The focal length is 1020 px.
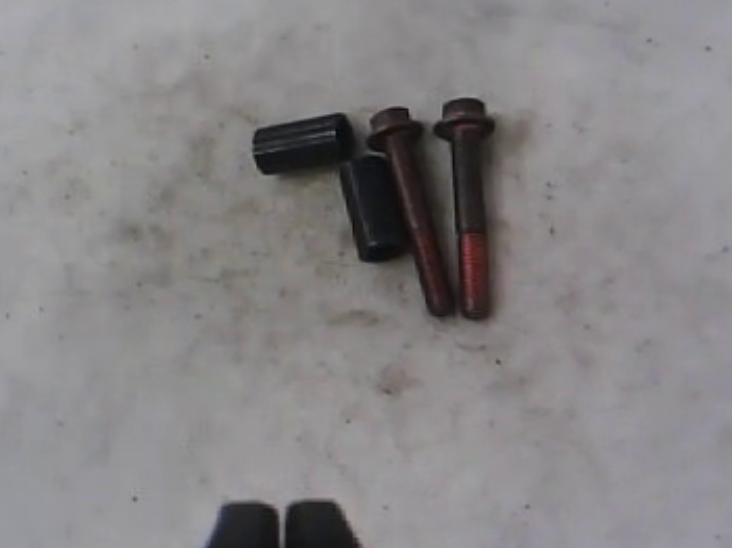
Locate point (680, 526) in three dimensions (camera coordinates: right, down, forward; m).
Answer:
(0.089, 0.072, 0.301)

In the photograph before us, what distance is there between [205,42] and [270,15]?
30 millimetres

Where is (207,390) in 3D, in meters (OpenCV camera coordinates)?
(-0.058, 0.043, 0.369)

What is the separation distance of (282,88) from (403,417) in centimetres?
13.9

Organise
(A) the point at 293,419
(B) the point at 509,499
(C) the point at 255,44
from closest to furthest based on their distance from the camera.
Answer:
(B) the point at 509,499 < (A) the point at 293,419 < (C) the point at 255,44

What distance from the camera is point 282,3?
408 mm

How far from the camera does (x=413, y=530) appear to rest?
0.327 metres

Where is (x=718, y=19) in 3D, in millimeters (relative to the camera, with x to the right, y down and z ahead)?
(112, -81, 342)

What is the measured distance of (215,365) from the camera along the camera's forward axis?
1.216 ft

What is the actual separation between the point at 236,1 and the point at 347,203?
0.380 ft

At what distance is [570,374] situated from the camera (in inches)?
12.79

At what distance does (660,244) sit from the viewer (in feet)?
1.074

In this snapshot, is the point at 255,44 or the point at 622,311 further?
the point at 255,44

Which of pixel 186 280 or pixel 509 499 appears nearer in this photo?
pixel 509 499

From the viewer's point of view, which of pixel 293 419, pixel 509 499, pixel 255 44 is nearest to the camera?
pixel 509 499

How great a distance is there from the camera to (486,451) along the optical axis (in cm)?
32.7

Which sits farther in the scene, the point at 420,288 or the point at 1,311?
the point at 1,311

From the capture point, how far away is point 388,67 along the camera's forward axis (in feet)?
1.252

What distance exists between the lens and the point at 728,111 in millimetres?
332

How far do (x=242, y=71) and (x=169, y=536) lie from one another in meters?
0.181

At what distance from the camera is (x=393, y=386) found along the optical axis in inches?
13.55

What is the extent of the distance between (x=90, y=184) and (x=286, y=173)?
90mm

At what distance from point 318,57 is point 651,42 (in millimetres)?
121
